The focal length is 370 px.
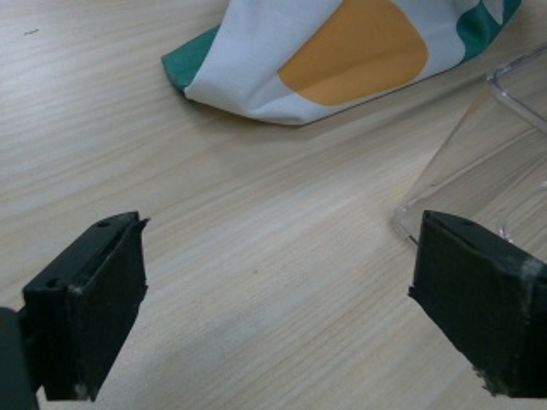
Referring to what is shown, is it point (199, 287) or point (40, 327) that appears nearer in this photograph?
point (40, 327)

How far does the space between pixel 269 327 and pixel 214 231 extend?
4.7cm

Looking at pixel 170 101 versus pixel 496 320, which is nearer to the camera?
pixel 496 320

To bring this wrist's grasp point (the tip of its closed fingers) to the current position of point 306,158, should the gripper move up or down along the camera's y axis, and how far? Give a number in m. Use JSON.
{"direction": "up", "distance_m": 0.032}

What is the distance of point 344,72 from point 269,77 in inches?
1.97

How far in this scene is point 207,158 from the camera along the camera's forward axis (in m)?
0.185

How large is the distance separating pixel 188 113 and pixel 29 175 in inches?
3.31

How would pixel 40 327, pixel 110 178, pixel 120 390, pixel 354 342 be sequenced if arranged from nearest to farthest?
pixel 40 327
pixel 120 390
pixel 354 342
pixel 110 178

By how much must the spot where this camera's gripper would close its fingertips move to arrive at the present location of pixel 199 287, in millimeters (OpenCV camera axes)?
(-32, 25, 30)

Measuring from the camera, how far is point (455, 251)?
83 millimetres

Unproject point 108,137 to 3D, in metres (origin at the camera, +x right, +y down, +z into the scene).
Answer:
(-0.083, -0.034, 0.181)

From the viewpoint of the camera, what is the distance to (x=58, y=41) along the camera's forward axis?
219 millimetres

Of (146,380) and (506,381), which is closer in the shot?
(506,381)

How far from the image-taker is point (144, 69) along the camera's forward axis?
0.716 ft

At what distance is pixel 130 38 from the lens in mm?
234

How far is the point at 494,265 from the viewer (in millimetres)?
73

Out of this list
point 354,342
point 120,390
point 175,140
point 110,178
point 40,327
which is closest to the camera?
point 40,327

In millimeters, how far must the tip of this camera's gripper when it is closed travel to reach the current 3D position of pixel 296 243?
53

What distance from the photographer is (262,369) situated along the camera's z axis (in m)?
0.131

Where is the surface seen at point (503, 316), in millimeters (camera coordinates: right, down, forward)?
(42, 21, 71)

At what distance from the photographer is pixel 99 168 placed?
0.169 m

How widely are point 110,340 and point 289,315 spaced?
8.2 cm

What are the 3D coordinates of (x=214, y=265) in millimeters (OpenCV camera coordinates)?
(-24, 25, 151)

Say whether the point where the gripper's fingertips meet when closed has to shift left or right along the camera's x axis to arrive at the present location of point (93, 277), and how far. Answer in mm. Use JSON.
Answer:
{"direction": "left", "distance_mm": 37}

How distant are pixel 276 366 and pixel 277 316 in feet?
0.060

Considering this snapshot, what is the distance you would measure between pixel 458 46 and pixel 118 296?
0.276m

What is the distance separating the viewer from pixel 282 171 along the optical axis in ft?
0.620
